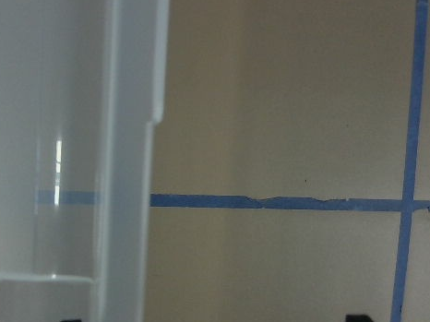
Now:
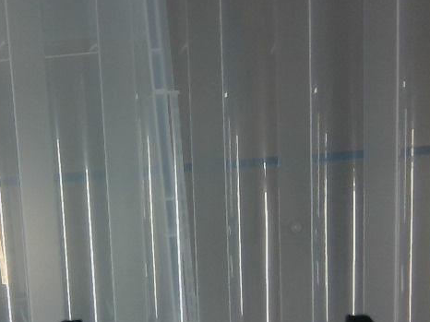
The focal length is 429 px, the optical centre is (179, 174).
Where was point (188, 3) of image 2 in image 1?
out of view
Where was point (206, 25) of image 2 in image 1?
out of view
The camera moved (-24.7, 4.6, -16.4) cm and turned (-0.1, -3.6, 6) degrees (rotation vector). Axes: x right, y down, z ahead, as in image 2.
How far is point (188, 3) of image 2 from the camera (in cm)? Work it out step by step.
Same point in image 1: out of view, so can't triangulate
Estimated depth ≈ 46.3 cm
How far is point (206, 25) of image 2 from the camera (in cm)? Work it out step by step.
Same point in image 1: out of view, so can't triangulate
Estimated depth ≈ 46.7 cm
